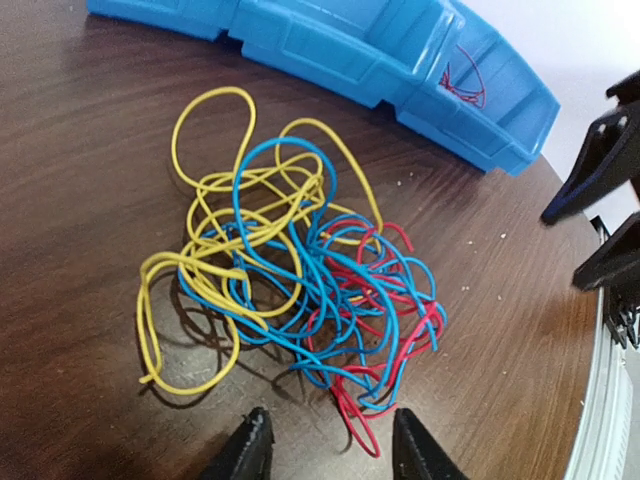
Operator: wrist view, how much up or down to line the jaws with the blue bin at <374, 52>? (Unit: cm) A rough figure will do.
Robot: 13cm up
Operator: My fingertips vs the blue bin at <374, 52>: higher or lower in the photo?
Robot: lower
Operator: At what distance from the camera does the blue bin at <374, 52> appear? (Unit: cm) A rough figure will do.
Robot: 22cm
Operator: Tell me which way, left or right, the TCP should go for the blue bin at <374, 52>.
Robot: right
